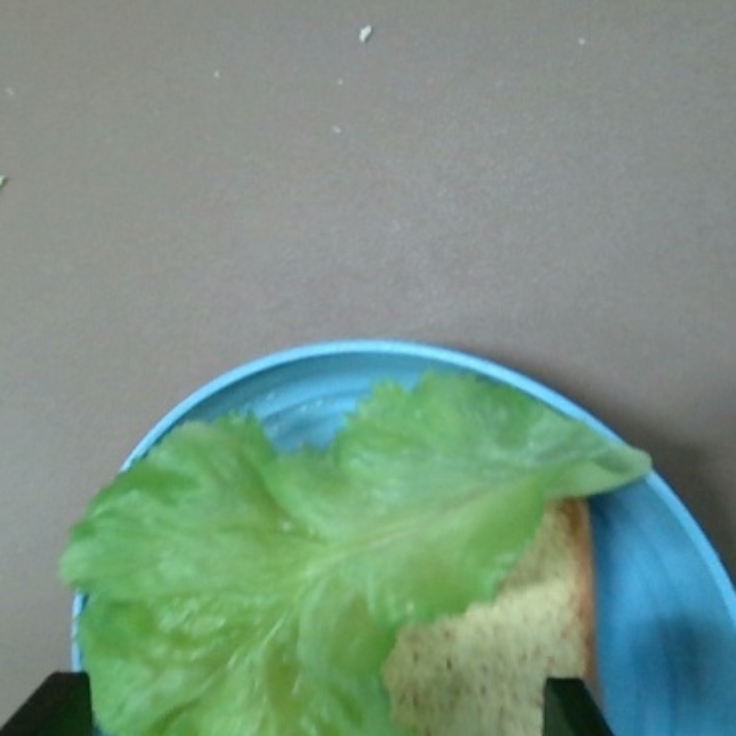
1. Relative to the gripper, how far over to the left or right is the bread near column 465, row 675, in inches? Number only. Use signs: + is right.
+1.4
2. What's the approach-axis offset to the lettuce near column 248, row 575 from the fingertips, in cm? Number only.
4.4
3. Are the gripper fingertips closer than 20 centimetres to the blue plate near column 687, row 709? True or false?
true
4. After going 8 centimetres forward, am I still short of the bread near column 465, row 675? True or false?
false
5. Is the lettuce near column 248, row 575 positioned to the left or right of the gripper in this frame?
left
